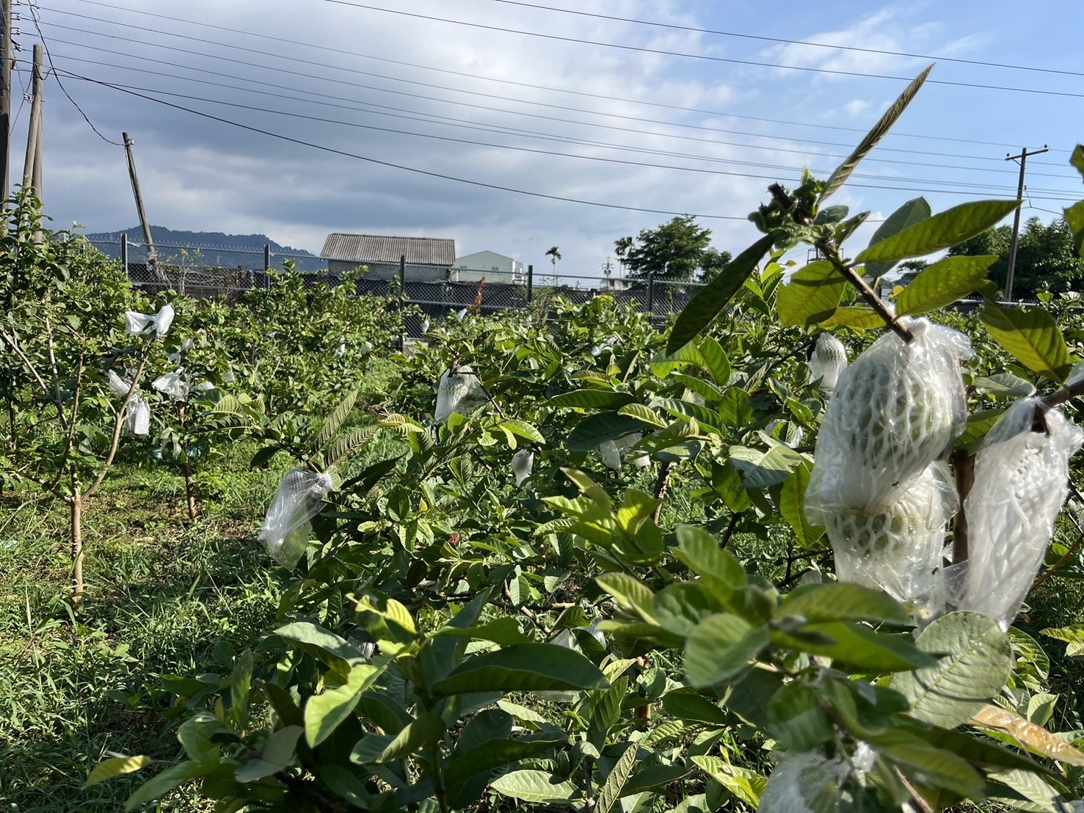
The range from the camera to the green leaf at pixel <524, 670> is 29 inches.
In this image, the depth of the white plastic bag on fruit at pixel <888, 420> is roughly 29 inches.
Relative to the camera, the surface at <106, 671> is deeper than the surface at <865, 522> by 11 inches.
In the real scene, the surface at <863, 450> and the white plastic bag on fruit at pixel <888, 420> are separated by 1 inch, point to point.
